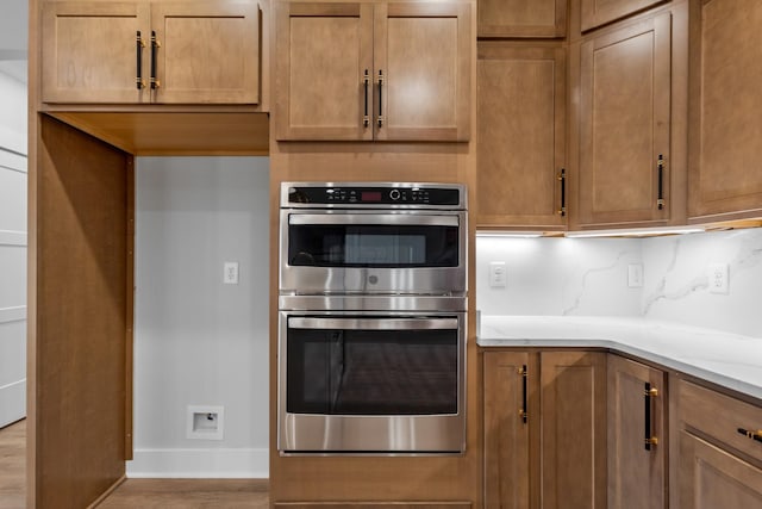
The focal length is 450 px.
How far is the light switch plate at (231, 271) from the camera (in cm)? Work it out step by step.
Edges: (230, 261), (230, 284)
Actual size ≈ 12.1 cm
Size in pixels = 284 - 261 = 23 px
Distance from the camera = focal length * actual size / size in pixels = 450 * 12.1 / 23 = 236.7 cm
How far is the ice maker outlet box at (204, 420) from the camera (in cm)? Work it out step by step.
Edges: (186, 422), (223, 422)
Actual size ≈ 19.9 cm
Size in pixels = 223 - 186 = 37 px
Distance from the camera = focal length * actual size / size in pixels = 450 * 19.9 / 37 = 242.0 cm
